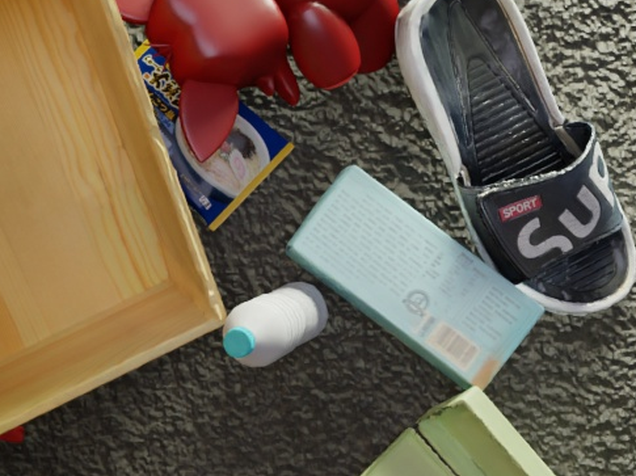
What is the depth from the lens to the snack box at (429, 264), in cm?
86.1
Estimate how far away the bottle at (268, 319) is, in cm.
82.3
